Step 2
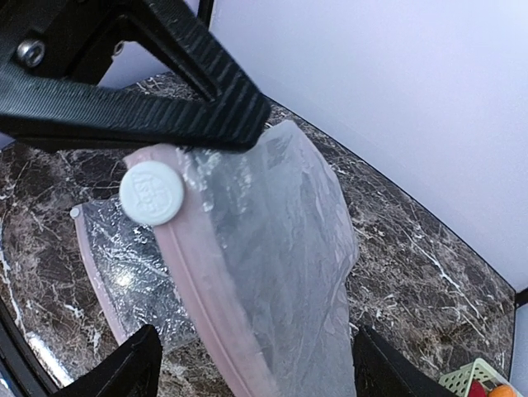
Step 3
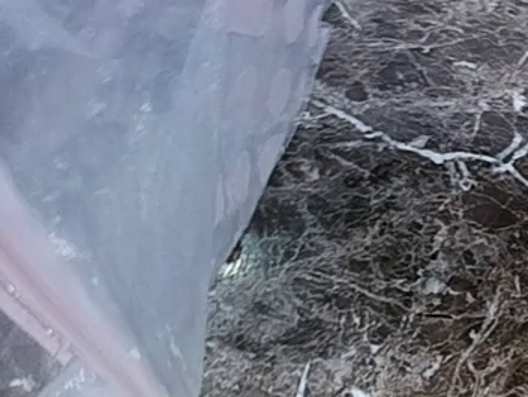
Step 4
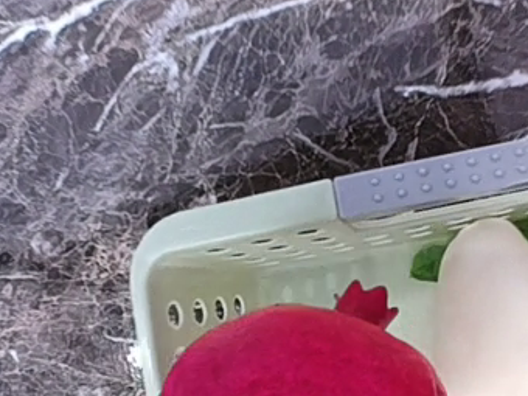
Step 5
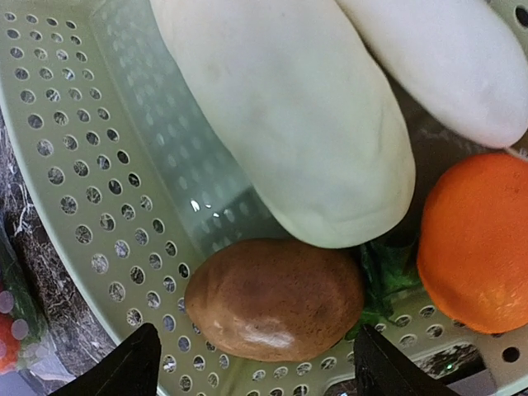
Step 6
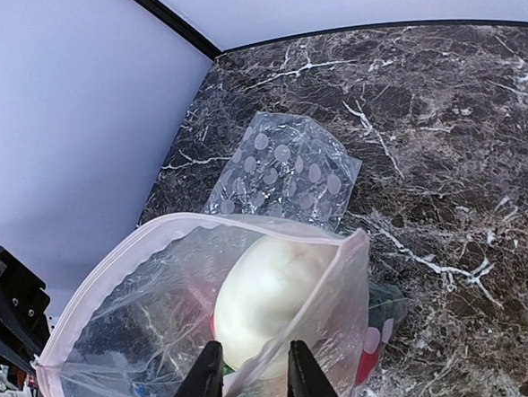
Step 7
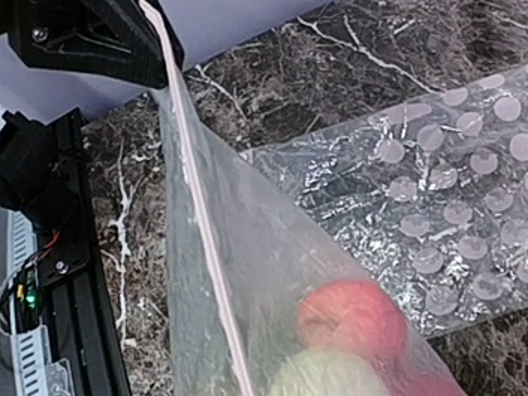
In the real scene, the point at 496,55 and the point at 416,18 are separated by 13.1 centimetres, point to point.
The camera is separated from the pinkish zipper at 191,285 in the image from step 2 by 7.0 centimetres.
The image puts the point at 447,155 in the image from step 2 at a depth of 52.0 centimetres.
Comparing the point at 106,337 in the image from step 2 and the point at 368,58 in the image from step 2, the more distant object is the point at 368,58 in the image from step 2.
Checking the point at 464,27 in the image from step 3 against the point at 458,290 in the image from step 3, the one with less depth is the point at 458,290 in the image from step 3.
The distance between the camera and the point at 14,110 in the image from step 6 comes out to 50.3 centimetres.
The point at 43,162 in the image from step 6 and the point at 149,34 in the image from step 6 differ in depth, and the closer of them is the point at 43,162 in the image from step 6.
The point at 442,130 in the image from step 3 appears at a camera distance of 32.6 centimetres.
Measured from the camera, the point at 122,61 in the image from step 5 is 15.5 centimetres away.
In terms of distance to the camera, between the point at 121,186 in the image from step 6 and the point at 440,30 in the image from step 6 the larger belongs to the point at 121,186 in the image from step 6.
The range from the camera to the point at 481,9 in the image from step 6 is 33.5 centimetres.
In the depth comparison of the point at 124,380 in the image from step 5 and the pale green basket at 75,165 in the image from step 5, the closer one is the point at 124,380 in the image from step 5.
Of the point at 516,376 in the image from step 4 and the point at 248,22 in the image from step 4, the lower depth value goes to the point at 516,376 in the image from step 4.
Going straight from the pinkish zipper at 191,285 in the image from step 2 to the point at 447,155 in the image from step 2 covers 63.9 centimetres.
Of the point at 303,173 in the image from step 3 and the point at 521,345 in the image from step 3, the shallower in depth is the point at 521,345 in the image from step 3.
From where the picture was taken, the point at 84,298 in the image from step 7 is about 50.7 centimetres away.
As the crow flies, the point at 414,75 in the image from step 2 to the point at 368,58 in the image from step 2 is 10.5 centimetres.
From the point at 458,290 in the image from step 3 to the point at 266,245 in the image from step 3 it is 12.9 centimetres.
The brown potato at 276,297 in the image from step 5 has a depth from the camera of 11.1 centimetres.
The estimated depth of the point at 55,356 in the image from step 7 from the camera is 47.5 centimetres.
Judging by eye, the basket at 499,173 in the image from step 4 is 12.5 centimetres from the camera.
